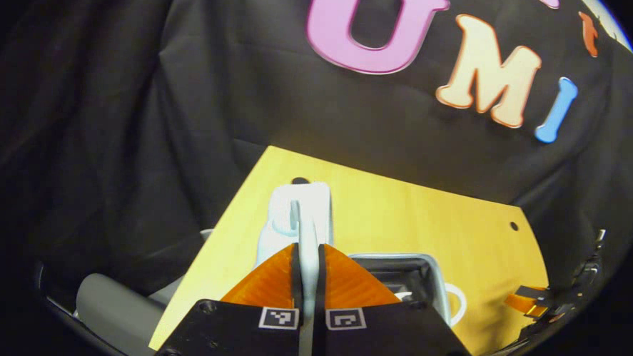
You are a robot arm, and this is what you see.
the spot at [250, 33] or the spot at [340, 175] nearer to camera
A) the spot at [340, 175]
B) the spot at [250, 33]
Answer:
B
Estimate depth: the spot at [206, 180].
A) 0.860 metres
B) 1.696 metres
C) 3.345 metres
D) 0.436 metres
Answer:
A
Depth order question: does the spot at [340, 81] come after the spot at [492, 207] going away from the camera?
A) No
B) Yes
Answer:
A
Is the spot at [245, 268] at less than 0.2 metres from the camera?
A) Yes
B) No
Answer:
B
